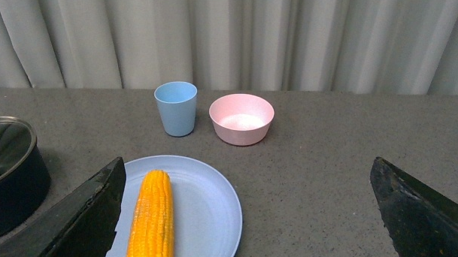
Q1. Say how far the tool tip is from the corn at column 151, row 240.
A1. My estimate: 27.5 centimetres.

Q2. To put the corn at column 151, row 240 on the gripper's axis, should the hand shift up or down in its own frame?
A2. Move the gripper down.

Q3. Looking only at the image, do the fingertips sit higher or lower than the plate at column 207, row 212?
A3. The fingertips are higher in the image.

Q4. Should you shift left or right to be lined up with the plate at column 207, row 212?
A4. Confirmed: left.

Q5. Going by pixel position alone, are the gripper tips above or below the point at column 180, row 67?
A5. The gripper tips appear below the point at column 180, row 67 in the image.

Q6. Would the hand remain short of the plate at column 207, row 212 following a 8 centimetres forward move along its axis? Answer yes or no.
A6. yes

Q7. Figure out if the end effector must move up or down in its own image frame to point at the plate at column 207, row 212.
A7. Camera frame says down.

